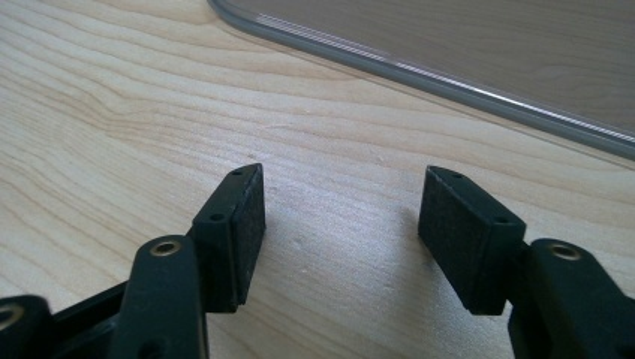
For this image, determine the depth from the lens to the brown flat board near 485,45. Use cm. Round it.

The brown flat board near 485,45 sits about 15 centimetres away.

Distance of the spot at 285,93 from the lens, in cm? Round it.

14 centimetres from the camera.

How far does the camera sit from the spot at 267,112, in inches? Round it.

Depth: 5 inches.

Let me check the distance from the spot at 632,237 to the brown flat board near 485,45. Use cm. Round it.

Around 10 centimetres, point to point.

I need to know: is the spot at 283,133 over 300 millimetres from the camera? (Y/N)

N

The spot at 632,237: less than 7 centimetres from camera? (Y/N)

N

